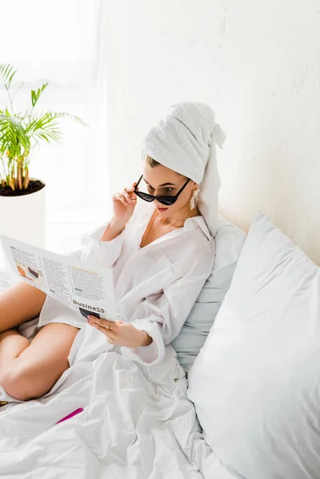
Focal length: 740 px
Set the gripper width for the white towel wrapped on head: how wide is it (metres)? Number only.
0.26
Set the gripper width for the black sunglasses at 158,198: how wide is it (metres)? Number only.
0.14
